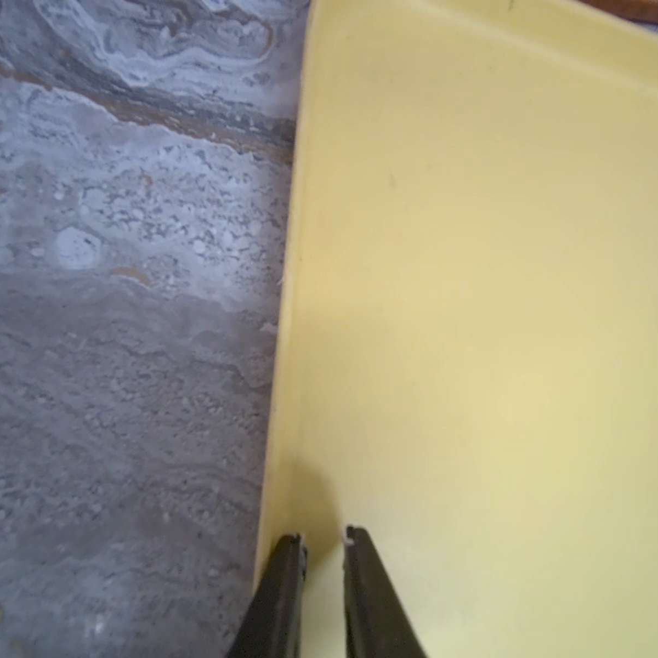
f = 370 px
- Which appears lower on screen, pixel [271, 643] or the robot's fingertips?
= pixel [271, 643]
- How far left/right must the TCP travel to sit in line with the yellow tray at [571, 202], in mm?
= 84 right
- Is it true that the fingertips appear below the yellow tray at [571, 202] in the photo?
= yes
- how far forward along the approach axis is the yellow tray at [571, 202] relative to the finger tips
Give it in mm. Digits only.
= 68
